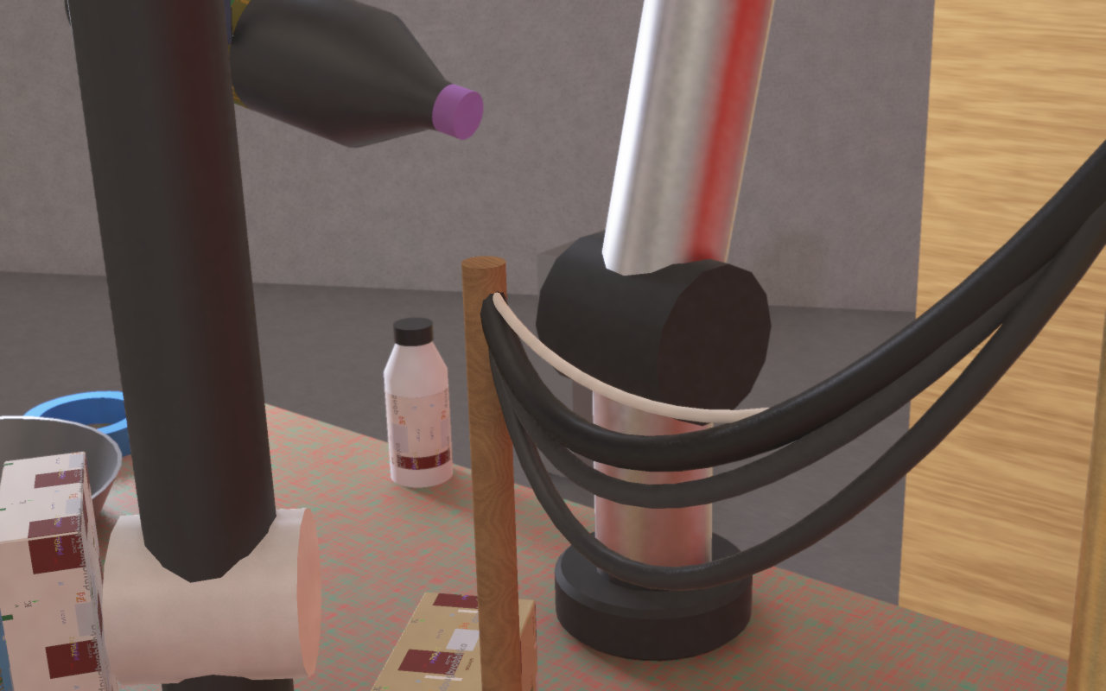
Question: Please compute the straight-line distance between the bottle at (417, 407) and the spot at (994, 194).
Answer: As the crow flies, the bottle at (417, 407) to the spot at (994, 194) is 1.24 m.

Question: How far does the camera sit from the bottle at (417, 407)?
Answer: The bottle at (417, 407) has a depth from the camera of 1.11 m.

Question: Looking at this photo, what's the depth of the spot at (269, 81)?
Answer: The camera is separated from the spot at (269, 81) by 0.91 m.

Question: Quick one: depth of the spot at (54, 112)?
Answer: The depth at the spot at (54, 112) is 4.75 m.

